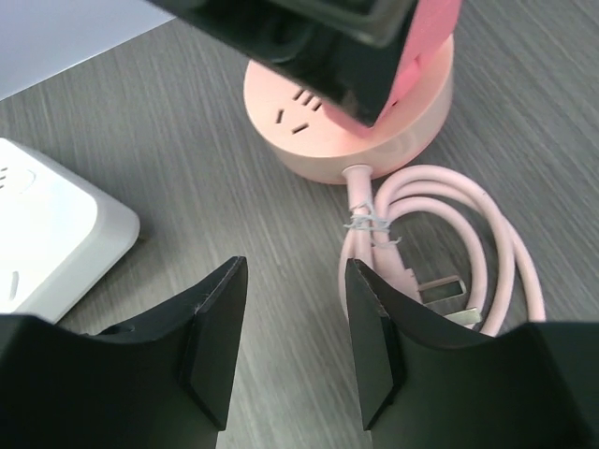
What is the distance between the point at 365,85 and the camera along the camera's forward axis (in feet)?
0.311

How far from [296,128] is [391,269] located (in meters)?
0.075

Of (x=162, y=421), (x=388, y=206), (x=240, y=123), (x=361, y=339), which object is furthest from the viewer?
(x=240, y=123)

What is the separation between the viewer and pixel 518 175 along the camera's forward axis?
20.7 centimetres

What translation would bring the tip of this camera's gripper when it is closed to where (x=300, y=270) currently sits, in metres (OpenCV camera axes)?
(0.003, 0.009, 0.063)

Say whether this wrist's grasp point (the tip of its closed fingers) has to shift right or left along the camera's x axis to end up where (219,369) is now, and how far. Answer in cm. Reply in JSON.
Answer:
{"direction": "left", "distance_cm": 2.0}

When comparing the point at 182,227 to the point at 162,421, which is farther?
the point at 182,227

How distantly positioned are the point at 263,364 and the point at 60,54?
311mm

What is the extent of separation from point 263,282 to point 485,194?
12.7 centimetres

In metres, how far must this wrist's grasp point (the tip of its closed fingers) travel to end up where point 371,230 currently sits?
0.036

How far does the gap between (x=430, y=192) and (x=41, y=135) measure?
289mm

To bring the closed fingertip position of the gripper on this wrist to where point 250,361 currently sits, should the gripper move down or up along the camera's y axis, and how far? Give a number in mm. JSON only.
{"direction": "down", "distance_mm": 58}

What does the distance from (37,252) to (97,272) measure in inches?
1.23

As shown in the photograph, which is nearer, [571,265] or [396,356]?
[396,356]

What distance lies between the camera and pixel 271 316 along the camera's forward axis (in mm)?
207

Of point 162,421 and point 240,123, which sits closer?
point 162,421

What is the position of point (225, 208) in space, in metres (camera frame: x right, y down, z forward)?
(-0.048, -0.010, 0.234)

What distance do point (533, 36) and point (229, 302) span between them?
25.4 cm

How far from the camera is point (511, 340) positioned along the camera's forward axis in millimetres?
39

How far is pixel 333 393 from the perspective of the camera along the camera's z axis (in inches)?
7.45

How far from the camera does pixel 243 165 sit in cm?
24.1

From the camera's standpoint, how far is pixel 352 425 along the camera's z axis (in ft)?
0.601

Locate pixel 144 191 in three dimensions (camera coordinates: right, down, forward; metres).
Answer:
(-0.106, -0.022, 0.249)

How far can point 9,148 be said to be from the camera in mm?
232

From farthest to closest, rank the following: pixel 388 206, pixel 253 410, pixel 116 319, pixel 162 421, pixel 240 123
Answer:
pixel 240 123 → pixel 116 319 → pixel 253 410 → pixel 388 206 → pixel 162 421

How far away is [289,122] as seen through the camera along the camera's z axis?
167 millimetres

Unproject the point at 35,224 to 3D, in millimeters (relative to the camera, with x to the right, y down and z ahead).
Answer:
(-148, 0, 202)
